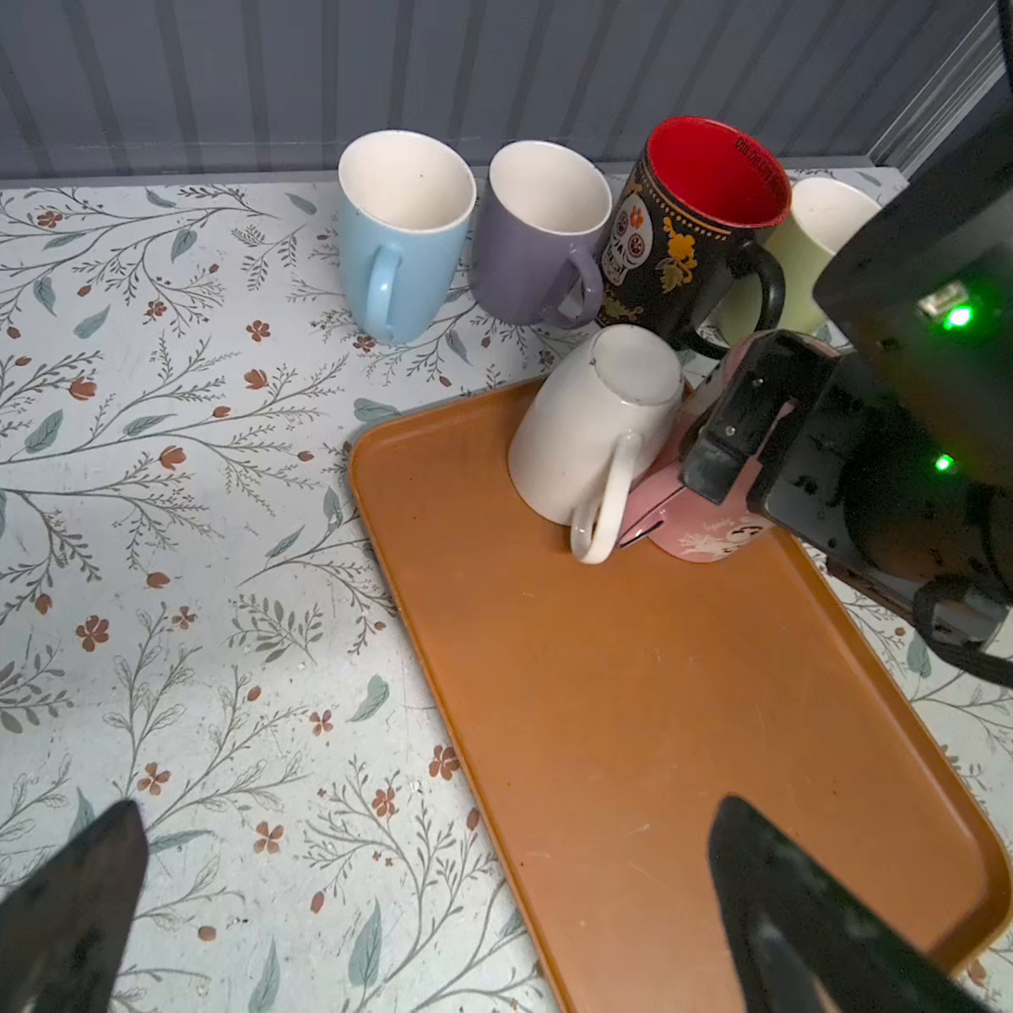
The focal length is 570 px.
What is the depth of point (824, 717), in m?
0.344
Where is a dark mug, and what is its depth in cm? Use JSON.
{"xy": [699, 156], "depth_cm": 41.5}
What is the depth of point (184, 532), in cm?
33.3
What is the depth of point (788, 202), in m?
0.376
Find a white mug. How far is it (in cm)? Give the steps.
Pixel: (598, 419)
Endpoints: (550, 519), (642, 328)
Size in pixels = √((642 - 550)² + (519 - 328)²) = 212 px
Real size ≈ 11.7 cm
Depth = focal length · real size / size in pixels = 570 · 11.7 / 212 = 31.5 cm
